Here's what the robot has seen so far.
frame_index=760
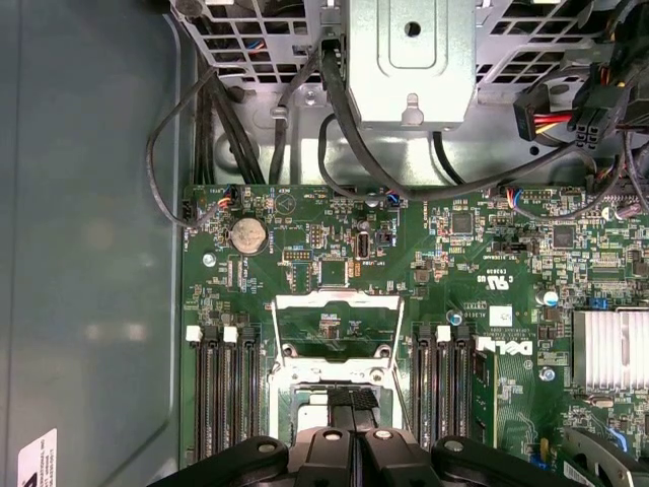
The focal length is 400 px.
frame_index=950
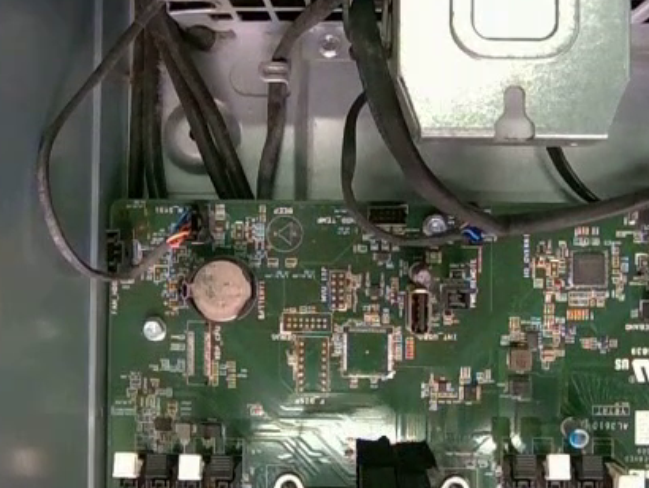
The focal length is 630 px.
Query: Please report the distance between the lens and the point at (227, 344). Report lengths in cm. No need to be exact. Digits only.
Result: 21
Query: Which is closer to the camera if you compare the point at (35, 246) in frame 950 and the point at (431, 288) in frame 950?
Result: point at (35, 246) in frame 950
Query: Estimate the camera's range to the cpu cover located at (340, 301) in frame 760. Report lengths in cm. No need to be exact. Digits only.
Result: 22
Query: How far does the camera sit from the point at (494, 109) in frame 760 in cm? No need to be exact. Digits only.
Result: 25
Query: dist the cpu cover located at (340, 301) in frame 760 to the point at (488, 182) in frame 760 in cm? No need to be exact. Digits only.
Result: 11
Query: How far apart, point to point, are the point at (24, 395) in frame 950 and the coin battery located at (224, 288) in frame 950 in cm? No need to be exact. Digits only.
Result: 6
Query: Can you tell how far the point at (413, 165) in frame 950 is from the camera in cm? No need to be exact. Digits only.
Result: 15
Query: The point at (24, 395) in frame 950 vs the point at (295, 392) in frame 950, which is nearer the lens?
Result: point at (24, 395) in frame 950
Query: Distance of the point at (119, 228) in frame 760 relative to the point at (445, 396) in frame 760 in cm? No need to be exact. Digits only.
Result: 19
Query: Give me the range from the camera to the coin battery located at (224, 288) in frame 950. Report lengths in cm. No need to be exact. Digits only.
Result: 21
